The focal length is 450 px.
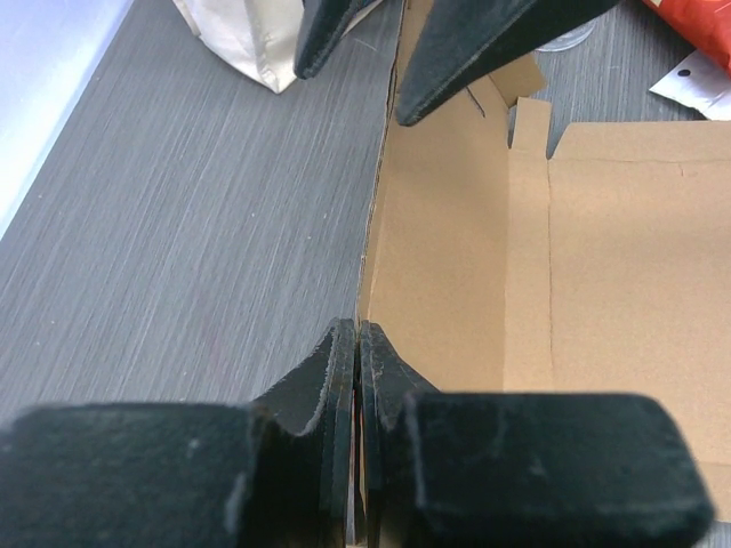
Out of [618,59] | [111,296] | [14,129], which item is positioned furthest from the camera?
[14,129]

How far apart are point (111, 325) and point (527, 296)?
32.3cm

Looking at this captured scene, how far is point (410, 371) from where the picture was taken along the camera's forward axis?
0.099 metres

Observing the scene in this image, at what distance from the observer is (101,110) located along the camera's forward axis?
0.467m

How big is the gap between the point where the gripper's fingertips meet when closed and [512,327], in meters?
0.158

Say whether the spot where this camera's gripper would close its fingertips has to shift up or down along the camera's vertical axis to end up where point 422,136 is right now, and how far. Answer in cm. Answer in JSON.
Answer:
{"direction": "up", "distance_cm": 8.6}

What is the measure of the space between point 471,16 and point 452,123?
0.123m

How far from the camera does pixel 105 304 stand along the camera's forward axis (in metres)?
0.374

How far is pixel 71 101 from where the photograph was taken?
486mm

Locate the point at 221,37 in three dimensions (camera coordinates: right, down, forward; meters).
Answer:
(-0.132, -0.217, 0.402)

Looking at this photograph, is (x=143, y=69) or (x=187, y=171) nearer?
(x=187, y=171)

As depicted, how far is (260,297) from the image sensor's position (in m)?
0.341

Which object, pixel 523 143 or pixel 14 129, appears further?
pixel 14 129

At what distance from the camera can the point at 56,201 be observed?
434 millimetres

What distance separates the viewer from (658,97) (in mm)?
321

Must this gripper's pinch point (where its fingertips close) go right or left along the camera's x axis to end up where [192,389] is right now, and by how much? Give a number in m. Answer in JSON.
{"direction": "left", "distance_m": 0.124}

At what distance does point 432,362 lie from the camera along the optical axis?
200 mm

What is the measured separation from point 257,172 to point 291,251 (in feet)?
0.284

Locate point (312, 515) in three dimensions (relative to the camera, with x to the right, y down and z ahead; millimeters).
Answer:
(-7, 33, 61)

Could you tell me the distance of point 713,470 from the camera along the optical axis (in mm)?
233

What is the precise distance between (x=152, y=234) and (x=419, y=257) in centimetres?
28.4

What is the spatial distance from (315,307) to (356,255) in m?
0.049

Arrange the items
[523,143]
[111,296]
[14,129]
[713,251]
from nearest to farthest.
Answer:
[713,251]
[523,143]
[111,296]
[14,129]

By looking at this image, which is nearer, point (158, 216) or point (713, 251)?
point (713, 251)

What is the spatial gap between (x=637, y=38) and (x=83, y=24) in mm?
572

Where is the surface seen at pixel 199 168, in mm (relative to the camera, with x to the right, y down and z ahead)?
(-151, -98, 404)

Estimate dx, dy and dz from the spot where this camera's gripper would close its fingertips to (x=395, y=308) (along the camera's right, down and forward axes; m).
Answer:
(0.015, -0.005, 0.028)
